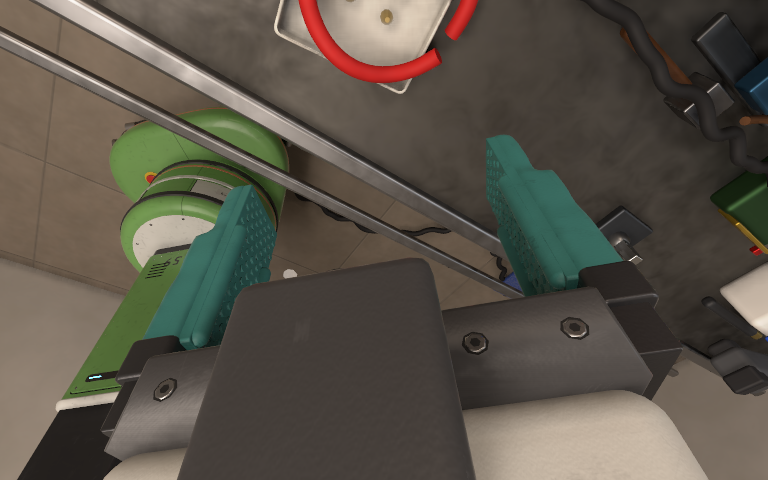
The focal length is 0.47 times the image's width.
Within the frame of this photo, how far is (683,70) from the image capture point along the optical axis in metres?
0.524

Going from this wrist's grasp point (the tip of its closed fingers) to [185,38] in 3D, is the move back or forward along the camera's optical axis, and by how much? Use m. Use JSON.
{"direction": "forward", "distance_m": 0.312}

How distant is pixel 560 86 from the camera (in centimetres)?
53.1

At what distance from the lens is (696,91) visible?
0.477 m

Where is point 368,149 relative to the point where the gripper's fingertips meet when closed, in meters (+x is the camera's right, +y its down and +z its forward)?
(-0.020, -0.121, 0.424)

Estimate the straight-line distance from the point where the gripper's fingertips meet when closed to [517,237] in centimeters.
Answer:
6.4

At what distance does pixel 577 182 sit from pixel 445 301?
1438 mm

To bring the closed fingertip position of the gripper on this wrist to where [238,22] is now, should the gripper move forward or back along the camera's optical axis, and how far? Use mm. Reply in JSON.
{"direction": "forward", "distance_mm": 303}

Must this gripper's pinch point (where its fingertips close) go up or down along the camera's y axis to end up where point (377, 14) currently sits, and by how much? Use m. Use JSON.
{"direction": "up", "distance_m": 0.258}

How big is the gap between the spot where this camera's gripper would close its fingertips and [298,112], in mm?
432

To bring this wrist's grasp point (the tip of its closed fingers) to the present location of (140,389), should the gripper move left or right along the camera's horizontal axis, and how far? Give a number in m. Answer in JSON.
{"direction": "left", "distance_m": 0.044}

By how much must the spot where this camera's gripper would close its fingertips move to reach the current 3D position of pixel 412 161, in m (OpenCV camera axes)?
(0.051, -0.106, 0.442)

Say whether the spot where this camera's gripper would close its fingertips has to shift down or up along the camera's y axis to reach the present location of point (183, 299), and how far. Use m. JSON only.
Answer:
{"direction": "down", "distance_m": 0.038}

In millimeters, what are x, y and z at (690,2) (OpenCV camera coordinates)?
(388, -301, 469)

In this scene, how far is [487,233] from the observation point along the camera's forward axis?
0.685 metres

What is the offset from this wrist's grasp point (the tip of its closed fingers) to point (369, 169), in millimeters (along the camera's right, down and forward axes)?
(-18, -90, 426)

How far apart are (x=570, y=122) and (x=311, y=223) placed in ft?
3.990

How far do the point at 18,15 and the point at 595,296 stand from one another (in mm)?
1625

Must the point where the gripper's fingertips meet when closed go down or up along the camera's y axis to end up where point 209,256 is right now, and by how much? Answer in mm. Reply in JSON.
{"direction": "down", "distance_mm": 27}

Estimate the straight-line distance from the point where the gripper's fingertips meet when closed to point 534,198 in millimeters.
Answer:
69
